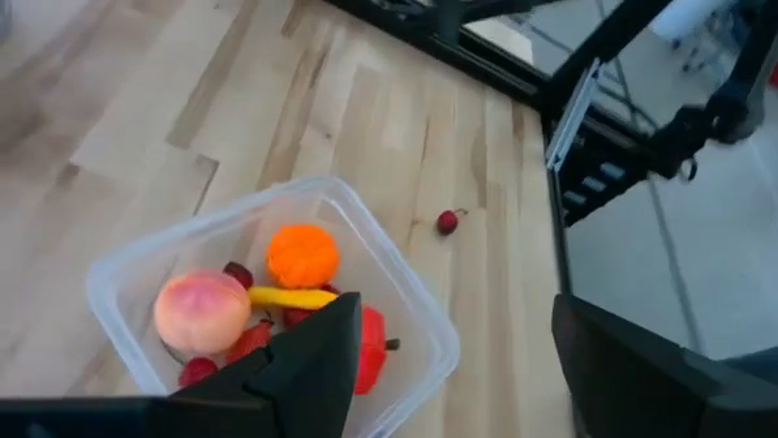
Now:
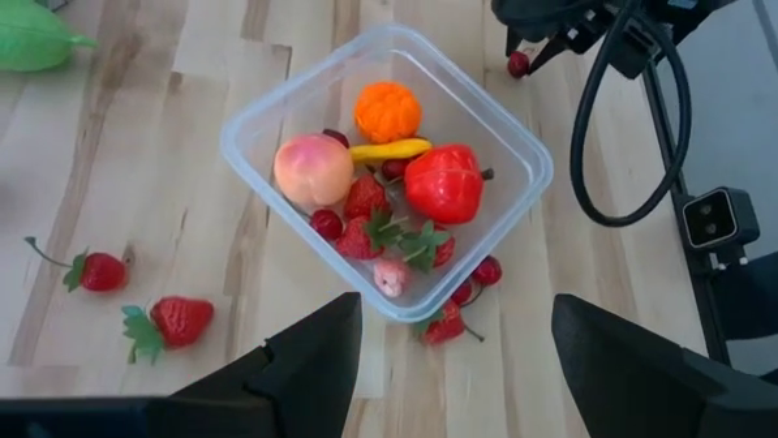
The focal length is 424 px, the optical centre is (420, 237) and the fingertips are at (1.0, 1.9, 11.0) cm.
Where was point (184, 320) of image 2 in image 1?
out of view
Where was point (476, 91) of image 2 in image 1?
[397, 260]
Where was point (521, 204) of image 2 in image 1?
[425, 386]
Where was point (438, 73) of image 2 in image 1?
[364, 232]
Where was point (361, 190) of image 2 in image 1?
[250, 341]
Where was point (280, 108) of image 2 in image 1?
[178, 245]
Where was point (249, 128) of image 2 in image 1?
[132, 266]
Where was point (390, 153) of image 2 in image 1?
[293, 301]
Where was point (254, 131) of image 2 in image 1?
[138, 268]
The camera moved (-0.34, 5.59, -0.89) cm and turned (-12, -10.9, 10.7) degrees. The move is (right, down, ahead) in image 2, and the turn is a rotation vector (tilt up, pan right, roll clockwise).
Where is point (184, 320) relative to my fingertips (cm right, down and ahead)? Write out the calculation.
Same point in image 1: out of view, so can't triangulate
Depth by eye ≈ 25.0 cm
Right of the camera ≈ -14.1 cm
Down from the camera ≈ 4.9 cm
Offset = (right, down, depth) - fingertips = (-14.1, 4.9, 25.0) - (1.0, 1.9, 11.0) = (-15.1, 3.0, 14.0) cm
Is that point where the fingertips would close? no
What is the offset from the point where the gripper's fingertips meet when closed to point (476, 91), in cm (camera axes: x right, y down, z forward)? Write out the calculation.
Same point in image 1: (397, 260)
Lens distortion: small
Without the rotation = (397, 260) rotated by (12, 10.9, -10.7) degrees = (474, 167)
Disparity in y = 167 - 91 = 76 px
Pixels from centre = 167 - 237 = -70 px
Depth = (focal length × move down - pixels from centre × move ahead) / disparity = (424 × 5.59 - (-70) × (-0.89)) / 76 = (2370.16 - 62.3) / 76 = 2307.86 / 76 = 30.4 cm
Right of the camera = (x - centre x) × depth / focal length = (476 - 420) × 30.4 / 424 = 4.0 cm
Down from the camera = (y - centre y) × depth / focal length = (91 - 237) × 30.4 / 424 = -10.5 cm
Offset = (right, down, depth) - fingertips = (4.0, -10.5, 30.4) - (1.0, 1.9, 11.0) = (3.0, -12.4, 19.4) cm
Is that point where the fingertips would close? no
